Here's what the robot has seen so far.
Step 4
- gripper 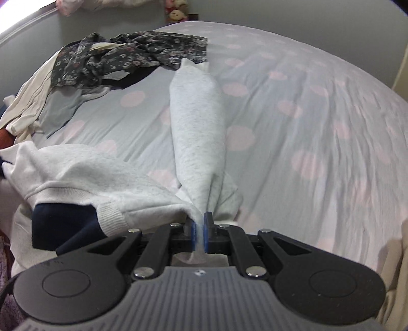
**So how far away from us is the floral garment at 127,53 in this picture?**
Roughly 51.1 cm from the viewpoint.

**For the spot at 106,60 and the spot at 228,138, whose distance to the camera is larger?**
The spot at 106,60.

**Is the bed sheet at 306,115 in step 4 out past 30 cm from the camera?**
Yes

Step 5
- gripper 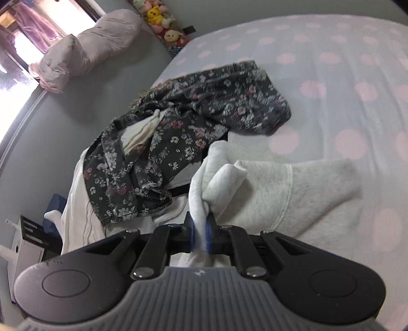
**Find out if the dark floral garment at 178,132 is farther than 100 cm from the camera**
No

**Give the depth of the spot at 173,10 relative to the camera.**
Roughly 147.3 cm.

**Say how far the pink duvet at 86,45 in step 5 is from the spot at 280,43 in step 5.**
About 131.4 cm.

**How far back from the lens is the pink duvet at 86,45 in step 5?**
100.3 cm or so.

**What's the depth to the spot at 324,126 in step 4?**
Roughly 38.1 cm.

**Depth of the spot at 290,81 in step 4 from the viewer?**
50.1 cm, roughly.

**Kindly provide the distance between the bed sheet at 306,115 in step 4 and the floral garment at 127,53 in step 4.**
56.9 cm

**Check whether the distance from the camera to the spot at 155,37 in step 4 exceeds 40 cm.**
Yes

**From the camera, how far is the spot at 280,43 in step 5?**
I'd say 56.1 cm.

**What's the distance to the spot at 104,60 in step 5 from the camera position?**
The spot at 104,60 in step 5 sits about 121.5 cm away.

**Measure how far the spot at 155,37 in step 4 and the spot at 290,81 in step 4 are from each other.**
I'd say 49.4 cm.

